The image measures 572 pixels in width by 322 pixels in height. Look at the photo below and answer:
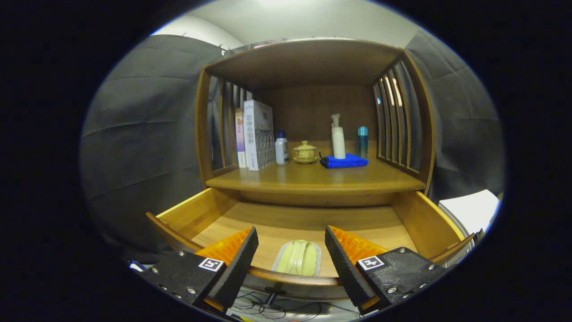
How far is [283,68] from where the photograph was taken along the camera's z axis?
0.379 metres

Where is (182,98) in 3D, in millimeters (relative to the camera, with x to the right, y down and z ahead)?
(-762, -557, 706)

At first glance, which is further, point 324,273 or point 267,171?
point 267,171

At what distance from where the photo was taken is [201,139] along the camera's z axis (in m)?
0.327

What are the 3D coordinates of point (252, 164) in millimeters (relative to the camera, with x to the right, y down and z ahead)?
(-120, -8, 452)

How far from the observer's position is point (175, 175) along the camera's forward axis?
2.374 ft

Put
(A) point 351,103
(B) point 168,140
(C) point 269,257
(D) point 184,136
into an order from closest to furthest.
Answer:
(C) point 269,257 < (A) point 351,103 < (B) point 168,140 < (D) point 184,136

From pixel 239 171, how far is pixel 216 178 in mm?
85

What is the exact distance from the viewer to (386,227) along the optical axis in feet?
0.862

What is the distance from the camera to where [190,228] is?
257 millimetres

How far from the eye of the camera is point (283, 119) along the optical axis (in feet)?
2.023

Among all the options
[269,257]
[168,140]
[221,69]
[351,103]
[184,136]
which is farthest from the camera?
[184,136]

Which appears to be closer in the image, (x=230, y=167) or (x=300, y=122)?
(x=230, y=167)

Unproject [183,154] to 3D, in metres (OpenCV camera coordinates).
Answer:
(-0.704, -0.091, 0.780)

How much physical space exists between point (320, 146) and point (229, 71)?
0.494 meters

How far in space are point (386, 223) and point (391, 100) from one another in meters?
0.419

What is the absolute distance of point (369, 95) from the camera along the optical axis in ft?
1.640

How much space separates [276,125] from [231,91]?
0.877 feet

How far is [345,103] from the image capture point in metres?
0.539

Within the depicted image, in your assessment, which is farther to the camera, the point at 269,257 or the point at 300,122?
the point at 300,122

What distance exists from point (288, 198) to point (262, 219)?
108 millimetres

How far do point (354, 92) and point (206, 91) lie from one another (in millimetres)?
571

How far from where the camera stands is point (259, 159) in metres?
0.466
